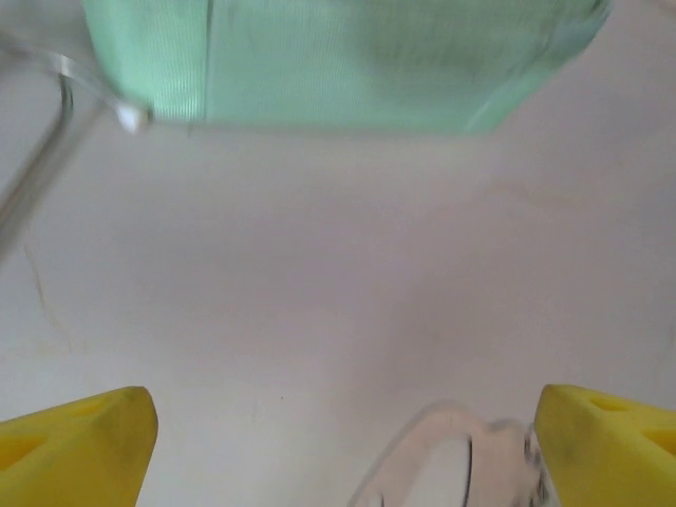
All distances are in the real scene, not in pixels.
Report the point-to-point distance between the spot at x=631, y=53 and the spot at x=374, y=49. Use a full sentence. Going straight from the spot at x=631, y=53 to the spot at x=374, y=49 covers 0.327 meters.
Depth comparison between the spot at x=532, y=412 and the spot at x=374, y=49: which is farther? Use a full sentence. Out of the spot at x=532, y=412 and the spot at x=374, y=49, the one further from the camera is the spot at x=532, y=412.
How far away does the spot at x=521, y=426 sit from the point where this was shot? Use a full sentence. The estimated depth of the spot at x=521, y=426 from the camera is 0.218 meters.
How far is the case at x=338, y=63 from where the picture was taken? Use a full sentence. From where the picture was taken, the case at x=338, y=63 is about 0.185 meters away.
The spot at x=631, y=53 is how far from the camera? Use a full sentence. Measured from the camera, the spot at x=631, y=53 is 0.372 meters away.
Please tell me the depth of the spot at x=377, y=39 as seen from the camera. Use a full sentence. Along the camera's viewing axis, the spot at x=377, y=39 is 0.176 meters out.
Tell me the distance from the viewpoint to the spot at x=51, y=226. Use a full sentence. The estimated depth of the spot at x=51, y=226 from the camera is 0.175 meters.
